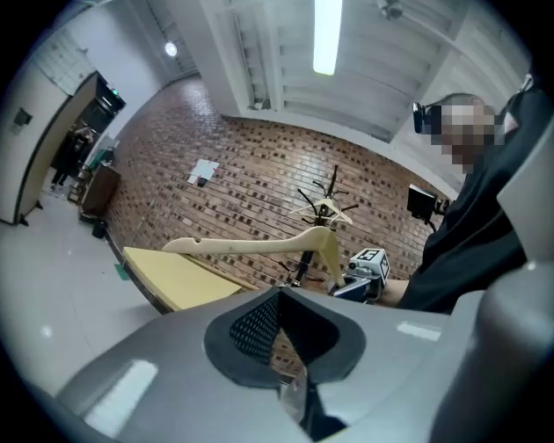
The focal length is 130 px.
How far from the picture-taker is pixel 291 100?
140.9cm

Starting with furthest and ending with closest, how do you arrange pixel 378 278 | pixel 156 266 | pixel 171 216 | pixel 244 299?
pixel 171 216
pixel 156 266
pixel 378 278
pixel 244 299

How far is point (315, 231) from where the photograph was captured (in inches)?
9.17

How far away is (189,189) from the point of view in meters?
1.25

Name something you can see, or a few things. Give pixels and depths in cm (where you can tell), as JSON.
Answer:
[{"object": "held hanger", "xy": [260, 245]}, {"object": "rack", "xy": [330, 195], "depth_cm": 81.2}]

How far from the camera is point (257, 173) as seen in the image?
1207 millimetres

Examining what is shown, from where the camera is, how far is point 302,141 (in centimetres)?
126.5

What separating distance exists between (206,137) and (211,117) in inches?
18.78

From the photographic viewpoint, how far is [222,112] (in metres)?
1.48

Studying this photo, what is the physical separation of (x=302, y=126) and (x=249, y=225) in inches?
49.96

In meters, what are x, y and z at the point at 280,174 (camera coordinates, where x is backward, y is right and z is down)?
(-1.181, 0.036, -0.433)

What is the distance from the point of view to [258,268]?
1000 mm

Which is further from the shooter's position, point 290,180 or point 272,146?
point 272,146

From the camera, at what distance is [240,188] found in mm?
1185

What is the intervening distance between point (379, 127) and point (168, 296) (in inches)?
94.59

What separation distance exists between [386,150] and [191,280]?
7.054ft

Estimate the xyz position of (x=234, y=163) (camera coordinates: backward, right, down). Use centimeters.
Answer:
(-126.8, -43.7, -60.1)

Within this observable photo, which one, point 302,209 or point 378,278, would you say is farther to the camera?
point 302,209
